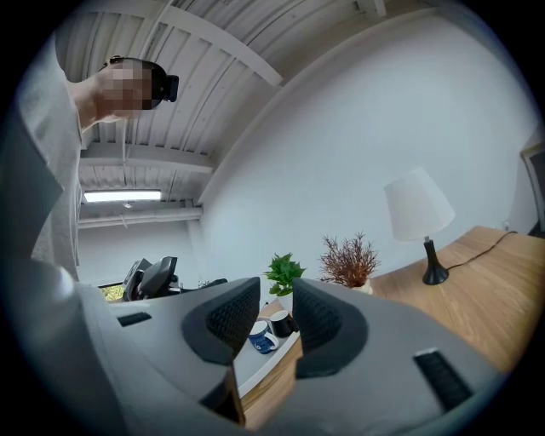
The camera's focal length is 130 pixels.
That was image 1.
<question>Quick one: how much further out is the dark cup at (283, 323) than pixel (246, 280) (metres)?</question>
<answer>0.263 meters</answer>
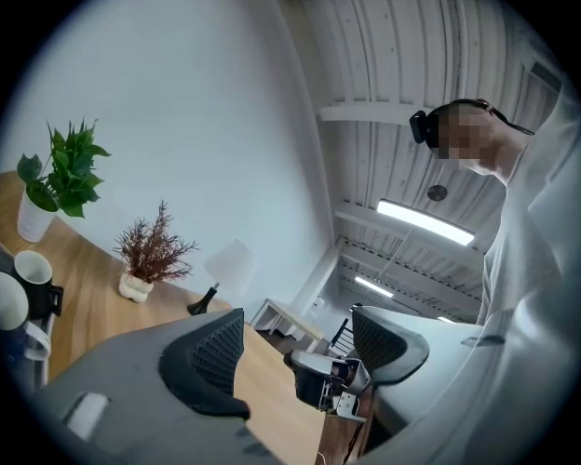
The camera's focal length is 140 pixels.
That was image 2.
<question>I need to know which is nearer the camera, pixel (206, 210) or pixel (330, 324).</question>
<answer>Pixel (206, 210)</answer>
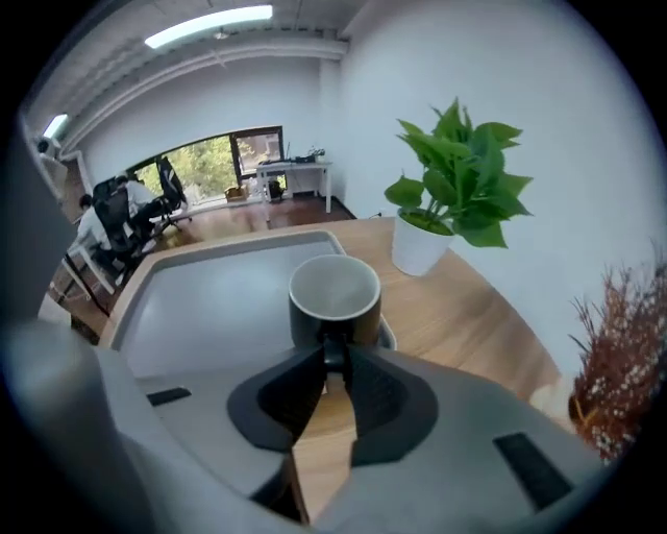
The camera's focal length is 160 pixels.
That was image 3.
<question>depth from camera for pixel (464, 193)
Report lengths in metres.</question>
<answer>0.152 meters</answer>
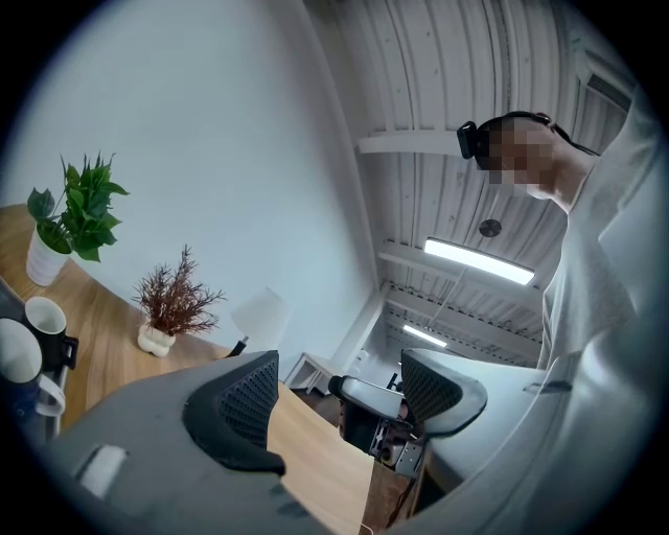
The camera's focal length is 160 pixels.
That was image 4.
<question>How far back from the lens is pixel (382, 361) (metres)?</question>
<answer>3.153 meters</answer>
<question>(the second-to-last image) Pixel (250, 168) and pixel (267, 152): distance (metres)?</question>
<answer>0.451 meters</answer>
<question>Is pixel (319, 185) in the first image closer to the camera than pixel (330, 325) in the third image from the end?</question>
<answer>Yes</answer>
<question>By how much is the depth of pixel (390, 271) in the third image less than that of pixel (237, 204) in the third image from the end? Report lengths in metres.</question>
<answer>0.854 meters</answer>
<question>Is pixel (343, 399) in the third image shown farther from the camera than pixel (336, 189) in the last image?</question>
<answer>No</answer>
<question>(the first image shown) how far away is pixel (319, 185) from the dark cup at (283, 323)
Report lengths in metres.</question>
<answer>1.027 meters</answer>
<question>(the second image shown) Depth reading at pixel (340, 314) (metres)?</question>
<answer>3.082 meters</answer>
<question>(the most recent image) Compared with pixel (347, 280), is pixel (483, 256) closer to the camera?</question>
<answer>Yes</answer>
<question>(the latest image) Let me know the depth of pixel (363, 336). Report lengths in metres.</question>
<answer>2.524 meters</answer>
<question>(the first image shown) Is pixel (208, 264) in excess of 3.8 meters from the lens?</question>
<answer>No</answer>
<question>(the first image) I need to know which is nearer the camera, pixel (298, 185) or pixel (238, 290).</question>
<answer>Pixel (238, 290)</answer>
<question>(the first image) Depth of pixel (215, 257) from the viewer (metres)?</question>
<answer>2.516 meters</answer>
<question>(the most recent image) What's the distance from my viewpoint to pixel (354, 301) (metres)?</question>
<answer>2.453 meters</answer>
